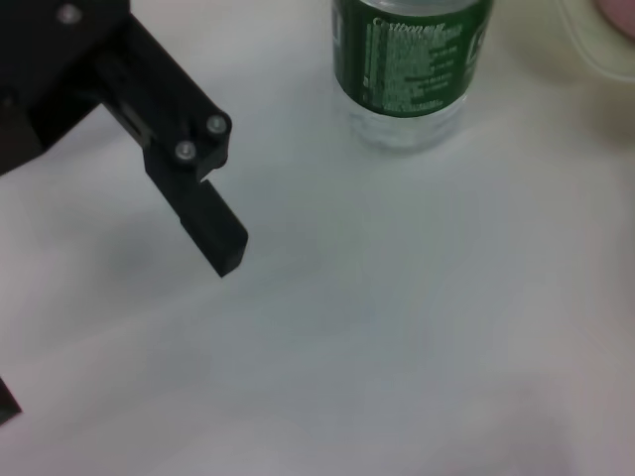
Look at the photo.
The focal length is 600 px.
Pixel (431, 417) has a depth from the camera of 22 centimeters.
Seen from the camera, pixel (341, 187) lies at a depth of 27 centimeters.
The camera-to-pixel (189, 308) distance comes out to 24 centimeters.
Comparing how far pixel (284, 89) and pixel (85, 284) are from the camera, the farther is pixel (284, 89).
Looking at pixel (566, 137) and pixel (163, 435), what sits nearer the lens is pixel (163, 435).
